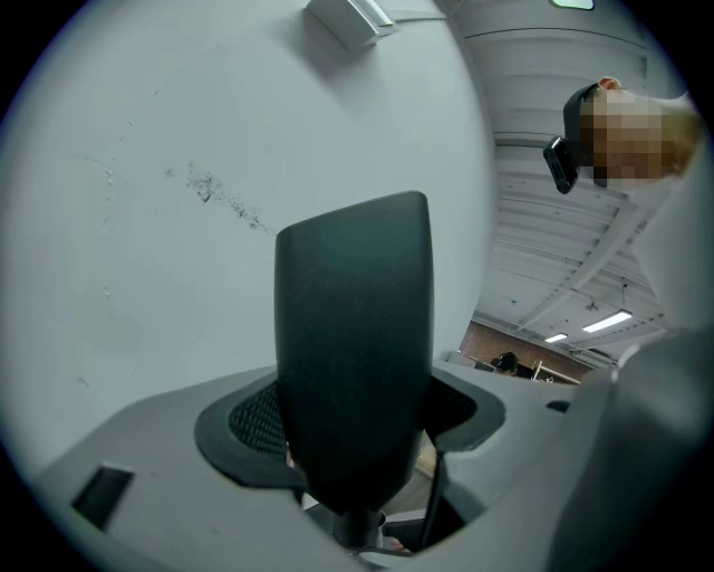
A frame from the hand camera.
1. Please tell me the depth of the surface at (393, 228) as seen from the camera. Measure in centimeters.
7.5
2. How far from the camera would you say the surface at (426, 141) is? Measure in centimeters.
23.5
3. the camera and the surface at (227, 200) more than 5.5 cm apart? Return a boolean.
true
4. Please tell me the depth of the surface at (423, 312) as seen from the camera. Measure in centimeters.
7.6
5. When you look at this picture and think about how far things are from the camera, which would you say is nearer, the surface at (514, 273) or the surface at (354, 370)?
surface at (354, 370)
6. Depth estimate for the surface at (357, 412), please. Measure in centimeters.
7.7
